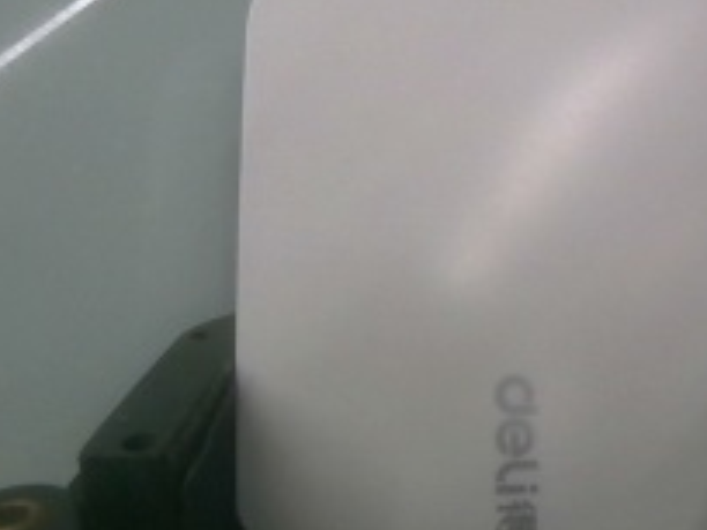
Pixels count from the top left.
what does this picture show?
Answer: a close-up of a smooth, pale item with grey printed lettering, next to a dark gripper part on a grey-green background.
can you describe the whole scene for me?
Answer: a smooth whitish object with rounded corners fills most of the right side, with grey sideways lettering near the bottom and a soft streak of light across it. a dark mechanical part with small holes sits at the lower left. behind them is a plain grey-green surface with a bright line in the top left corner.
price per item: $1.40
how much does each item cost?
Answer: each item costs $1.40.
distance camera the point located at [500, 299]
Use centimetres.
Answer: 8.2 centimetres
